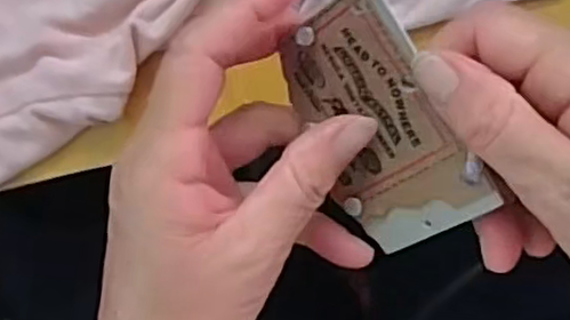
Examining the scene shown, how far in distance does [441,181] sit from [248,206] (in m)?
0.06

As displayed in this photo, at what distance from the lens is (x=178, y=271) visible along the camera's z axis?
228 millimetres

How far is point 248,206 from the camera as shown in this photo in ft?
0.78

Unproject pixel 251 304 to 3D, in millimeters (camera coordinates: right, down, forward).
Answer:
(-11, 47, 240)

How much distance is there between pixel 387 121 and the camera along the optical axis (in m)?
0.25

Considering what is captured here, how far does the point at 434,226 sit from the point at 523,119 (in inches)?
2.23

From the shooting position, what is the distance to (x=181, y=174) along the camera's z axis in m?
0.23

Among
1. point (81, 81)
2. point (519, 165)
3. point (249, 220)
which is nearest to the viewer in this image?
point (519, 165)

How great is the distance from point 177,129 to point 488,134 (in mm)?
93

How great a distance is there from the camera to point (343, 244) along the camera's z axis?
0.27 meters

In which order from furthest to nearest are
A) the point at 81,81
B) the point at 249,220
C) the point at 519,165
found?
the point at 81,81
the point at 249,220
the point at 519,165

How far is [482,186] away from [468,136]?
0.03m

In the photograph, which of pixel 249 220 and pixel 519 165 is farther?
pixel 249 220

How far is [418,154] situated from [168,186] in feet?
0.27

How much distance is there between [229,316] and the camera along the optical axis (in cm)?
23.5

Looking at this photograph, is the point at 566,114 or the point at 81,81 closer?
the point at 566,114

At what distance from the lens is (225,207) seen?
239mm

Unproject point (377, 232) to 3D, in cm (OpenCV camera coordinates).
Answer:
(3.3, 2.6, 26.6)

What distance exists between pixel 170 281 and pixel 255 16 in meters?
0.09

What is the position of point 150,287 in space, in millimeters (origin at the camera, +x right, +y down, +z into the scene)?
(-41, 39, 229)

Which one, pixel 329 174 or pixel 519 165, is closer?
pixel 519 165

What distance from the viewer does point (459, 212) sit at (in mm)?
246

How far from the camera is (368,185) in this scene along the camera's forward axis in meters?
0.26
